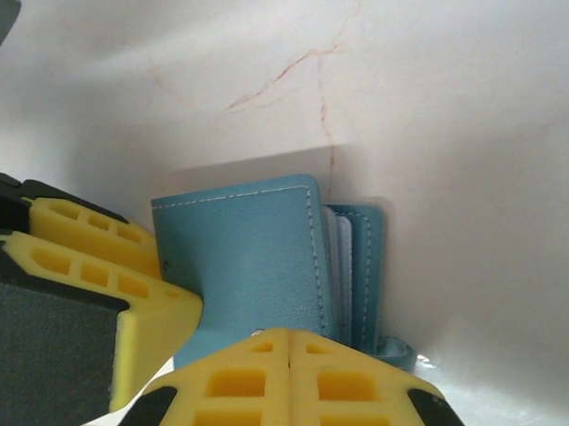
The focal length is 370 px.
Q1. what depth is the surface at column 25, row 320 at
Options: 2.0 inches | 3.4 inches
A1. 3.4 inches

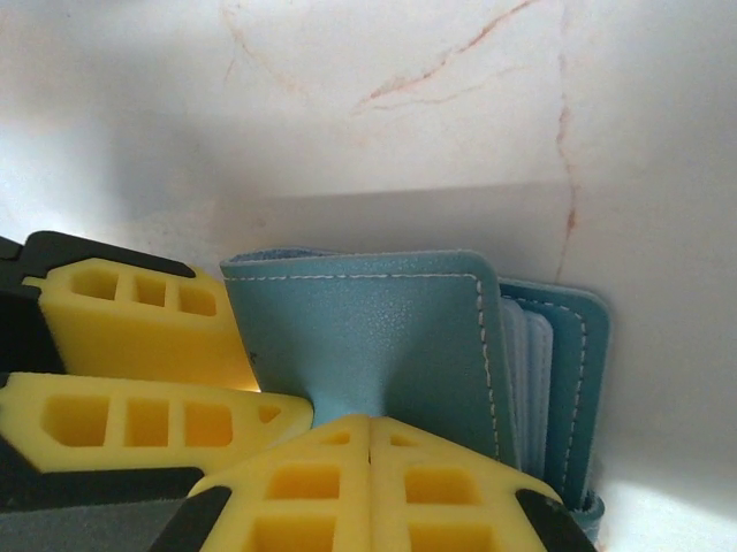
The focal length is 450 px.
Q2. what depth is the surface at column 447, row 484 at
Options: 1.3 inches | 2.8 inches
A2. 2.8 inches

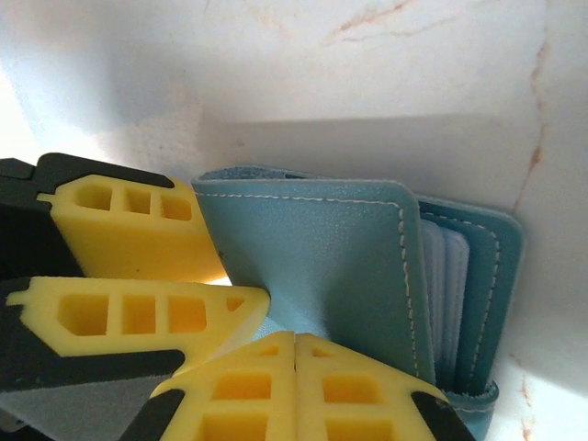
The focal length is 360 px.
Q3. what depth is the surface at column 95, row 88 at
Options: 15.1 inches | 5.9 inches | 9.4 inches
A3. 5.9 inches

